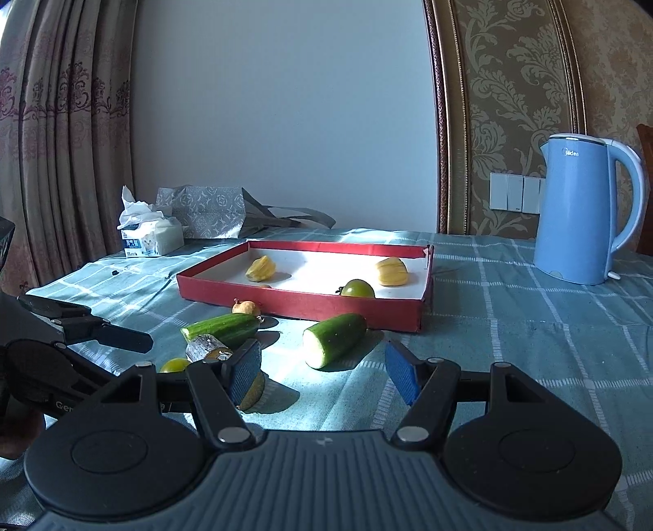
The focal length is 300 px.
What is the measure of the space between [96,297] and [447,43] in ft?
2.987

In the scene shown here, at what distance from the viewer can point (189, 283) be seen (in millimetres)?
368

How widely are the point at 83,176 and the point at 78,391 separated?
114.9 cm

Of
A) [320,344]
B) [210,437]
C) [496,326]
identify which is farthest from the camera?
[496,326]

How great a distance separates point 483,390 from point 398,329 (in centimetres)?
20.6

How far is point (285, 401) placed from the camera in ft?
0.689

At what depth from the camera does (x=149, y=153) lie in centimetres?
108.8

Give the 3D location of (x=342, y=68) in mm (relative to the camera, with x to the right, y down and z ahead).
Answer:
(54, -578, 729)

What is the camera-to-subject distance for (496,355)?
236 mm

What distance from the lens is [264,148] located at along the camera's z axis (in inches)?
35.40

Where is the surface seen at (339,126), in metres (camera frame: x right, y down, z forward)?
(0.044, -0.411, 0.794)

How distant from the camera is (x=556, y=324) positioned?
25.8 centimetres

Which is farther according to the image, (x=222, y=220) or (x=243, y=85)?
(x=243, y=85)

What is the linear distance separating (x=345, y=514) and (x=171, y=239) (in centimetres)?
69.7

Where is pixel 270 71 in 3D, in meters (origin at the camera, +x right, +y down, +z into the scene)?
(-0.167, -0.631, 0.805)

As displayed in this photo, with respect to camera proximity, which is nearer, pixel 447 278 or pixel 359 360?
pixel 359 360

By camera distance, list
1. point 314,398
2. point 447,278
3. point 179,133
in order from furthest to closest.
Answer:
point 179,133 > point 447,278 > point 314,398

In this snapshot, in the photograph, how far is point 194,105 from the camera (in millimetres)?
940

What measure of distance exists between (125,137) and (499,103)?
1409mm

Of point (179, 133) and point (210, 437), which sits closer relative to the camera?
point (210, 437)

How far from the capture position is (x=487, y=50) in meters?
0.517

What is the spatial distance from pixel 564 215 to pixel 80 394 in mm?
572

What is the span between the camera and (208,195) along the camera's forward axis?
66.4 cm
